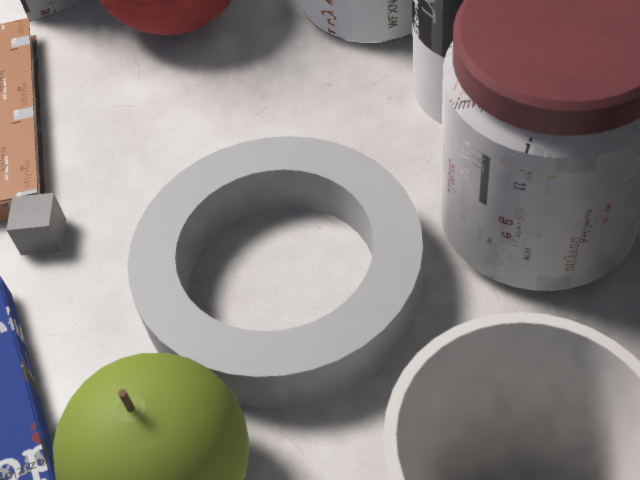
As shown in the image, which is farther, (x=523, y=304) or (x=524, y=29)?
(x=523, y=304)

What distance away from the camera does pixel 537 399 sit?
258 mm

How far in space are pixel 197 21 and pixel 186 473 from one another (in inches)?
9.53

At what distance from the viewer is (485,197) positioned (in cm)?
33.0

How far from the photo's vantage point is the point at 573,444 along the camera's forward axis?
0.264m

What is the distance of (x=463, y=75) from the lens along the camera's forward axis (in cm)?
30.6

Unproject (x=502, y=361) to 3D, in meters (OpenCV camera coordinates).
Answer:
(0.048, 0.032, 0.247)

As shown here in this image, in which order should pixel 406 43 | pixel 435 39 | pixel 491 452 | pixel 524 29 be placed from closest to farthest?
1. pixel 491 452
2. pixel 524 29
3. pixel 435 39
4. pixel 406 43

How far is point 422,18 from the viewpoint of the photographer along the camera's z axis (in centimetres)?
38.7

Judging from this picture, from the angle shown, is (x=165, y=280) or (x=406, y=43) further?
(x=406, y=43)

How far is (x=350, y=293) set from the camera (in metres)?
0.373

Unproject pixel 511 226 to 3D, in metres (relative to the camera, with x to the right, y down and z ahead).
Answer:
(0.067, -0.005, 0.334)

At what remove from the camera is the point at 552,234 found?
331 millimetres

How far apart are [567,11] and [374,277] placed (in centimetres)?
11.4

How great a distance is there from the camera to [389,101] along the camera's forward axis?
1.425ft

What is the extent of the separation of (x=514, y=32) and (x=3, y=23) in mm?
280

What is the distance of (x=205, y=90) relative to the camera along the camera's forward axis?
1.475 ft

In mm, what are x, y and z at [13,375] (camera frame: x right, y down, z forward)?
(-112, 50, 348)

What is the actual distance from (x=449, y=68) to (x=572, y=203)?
0.062 meters

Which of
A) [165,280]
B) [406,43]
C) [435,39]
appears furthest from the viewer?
[406,43]

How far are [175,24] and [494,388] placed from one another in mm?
263

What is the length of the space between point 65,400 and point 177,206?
8.6 centimetres

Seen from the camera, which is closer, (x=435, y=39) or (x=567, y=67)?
(x=567, y=67)
